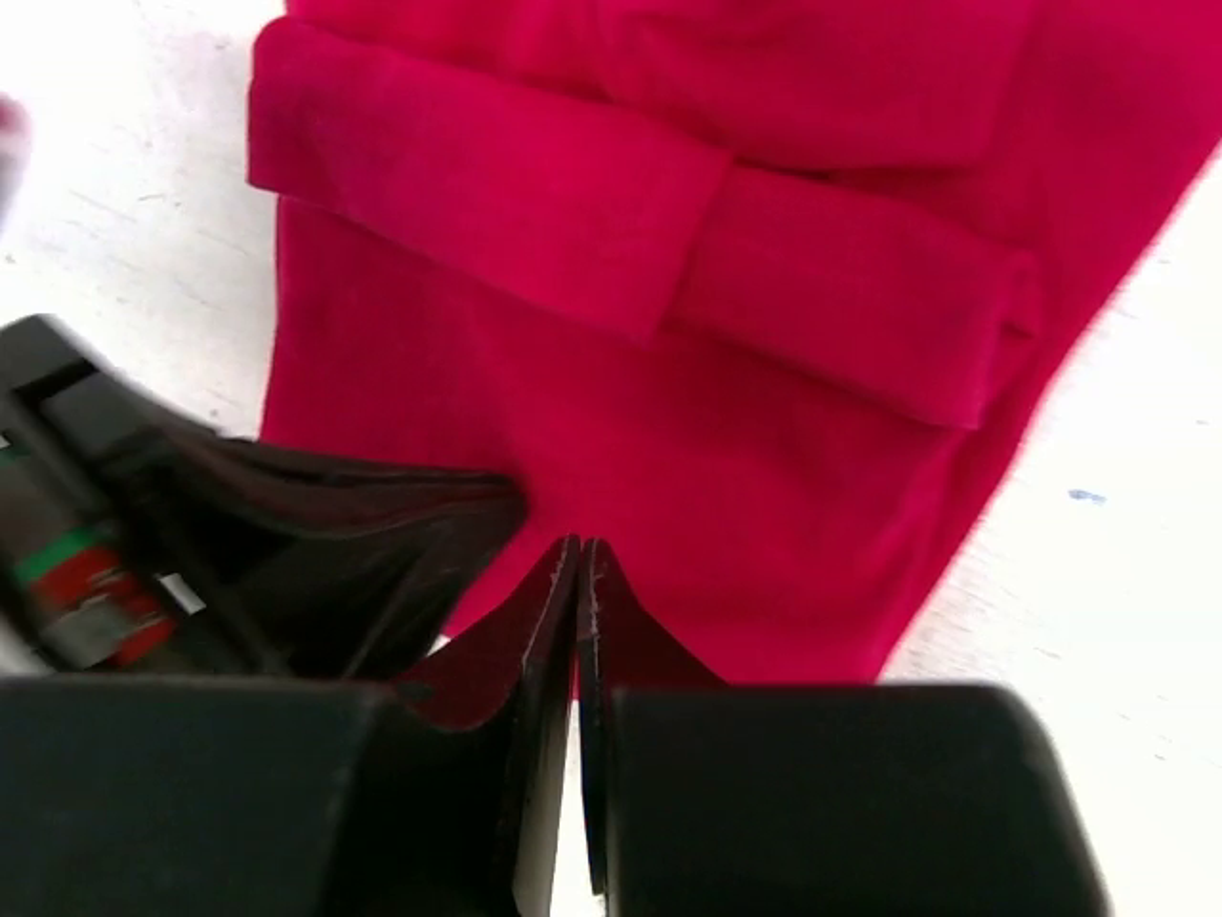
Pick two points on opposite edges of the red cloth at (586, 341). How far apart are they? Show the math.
Real size ≈ 21.2 cm
Edge pixels: (277, 341), (1072, 341)
Size in pixels = 1072 - 277 = 795 px
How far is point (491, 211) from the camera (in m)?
0.165
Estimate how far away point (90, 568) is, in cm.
9.8
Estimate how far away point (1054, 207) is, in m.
0.153
